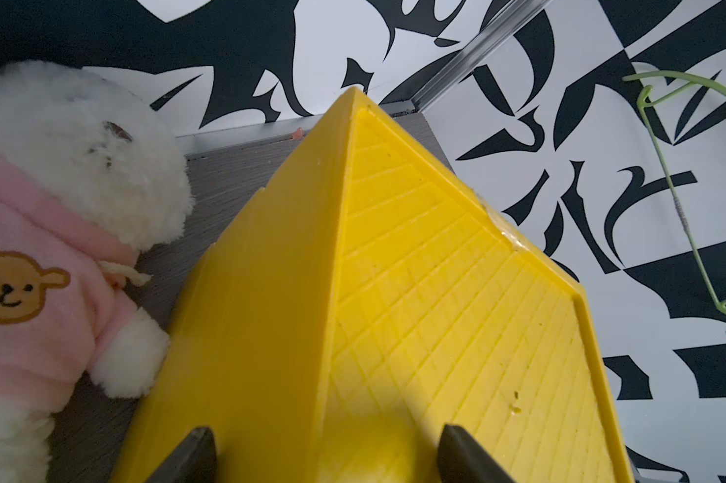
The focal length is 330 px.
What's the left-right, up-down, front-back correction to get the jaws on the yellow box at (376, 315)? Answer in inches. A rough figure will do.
1in to the right, 1in up, 1in forward

